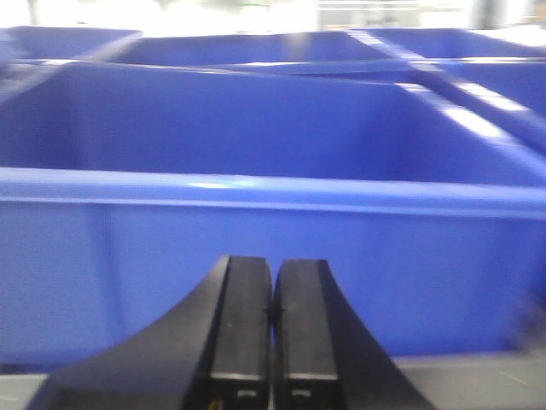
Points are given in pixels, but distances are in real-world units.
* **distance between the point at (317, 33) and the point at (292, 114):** 59.4 cm.
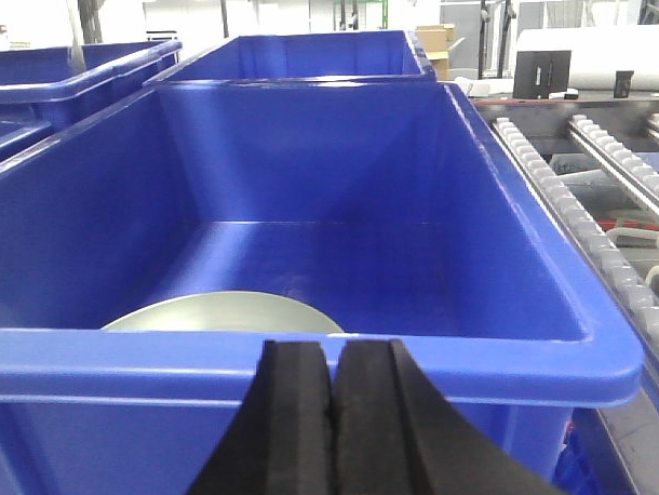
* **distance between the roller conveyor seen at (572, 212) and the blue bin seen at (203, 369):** 60.0 cm.
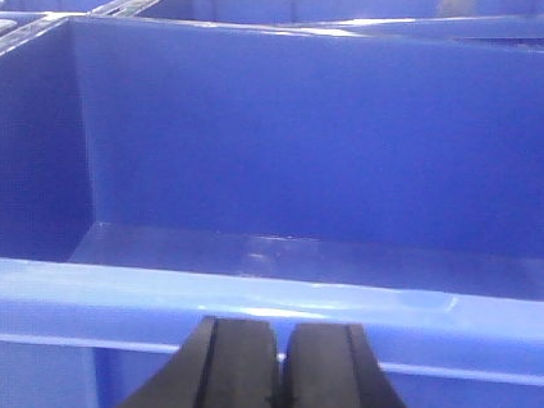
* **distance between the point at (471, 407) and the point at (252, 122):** 35.3 cm.
